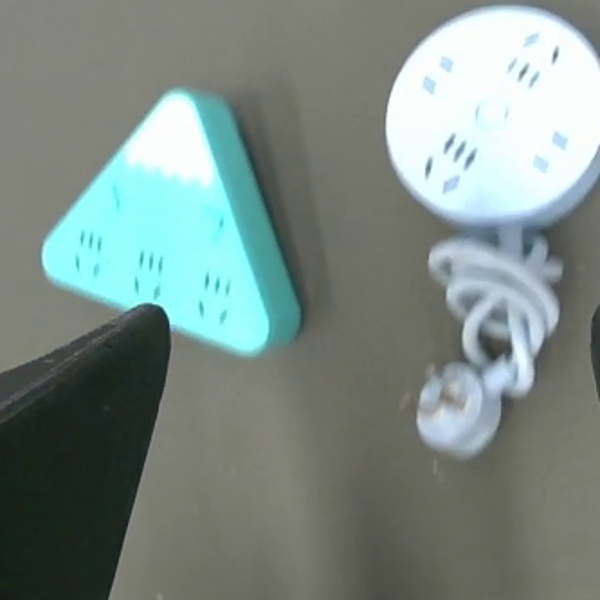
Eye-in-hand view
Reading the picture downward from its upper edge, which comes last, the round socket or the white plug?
The white plug.
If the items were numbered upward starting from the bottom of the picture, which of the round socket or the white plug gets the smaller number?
The white plug.
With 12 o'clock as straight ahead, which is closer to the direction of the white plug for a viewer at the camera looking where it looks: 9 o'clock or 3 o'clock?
3 o'clock.
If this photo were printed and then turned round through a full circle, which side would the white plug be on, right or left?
Right.
